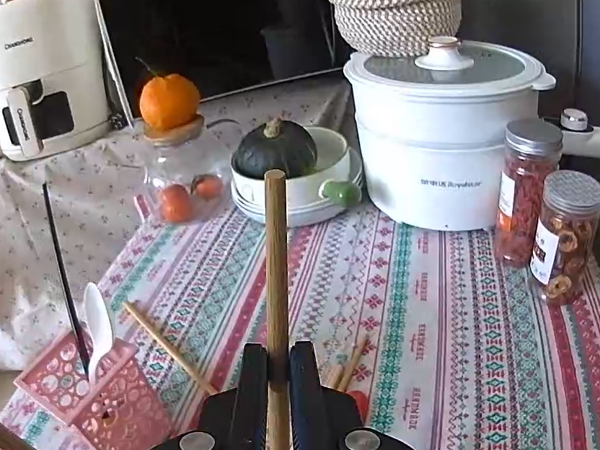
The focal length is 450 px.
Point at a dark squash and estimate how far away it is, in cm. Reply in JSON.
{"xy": [283, 147], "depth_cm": 52.6}
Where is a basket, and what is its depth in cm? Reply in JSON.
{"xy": [387, 3], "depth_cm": 42.6}
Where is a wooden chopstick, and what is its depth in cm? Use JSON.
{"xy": [135, 313], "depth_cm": 46.7}
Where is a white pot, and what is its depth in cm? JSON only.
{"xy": [431, 117], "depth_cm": 40.1}
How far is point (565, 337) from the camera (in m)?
0.34
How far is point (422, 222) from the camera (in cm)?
48.6
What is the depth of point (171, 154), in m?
0.57
